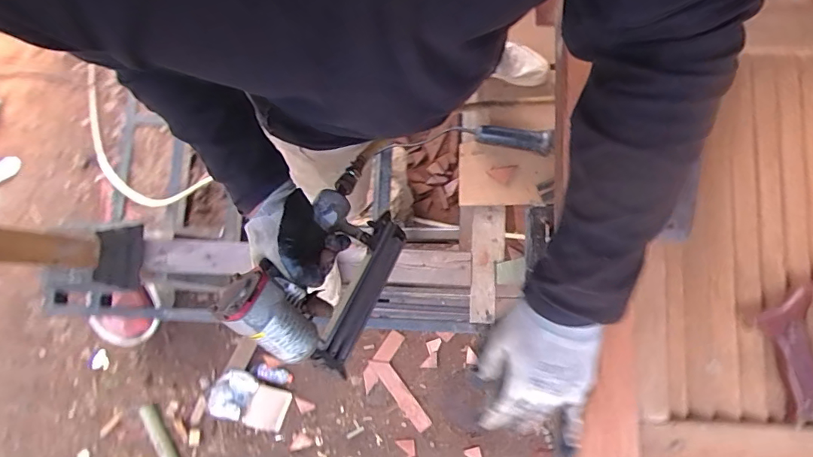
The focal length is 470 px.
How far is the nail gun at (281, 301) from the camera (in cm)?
55.1
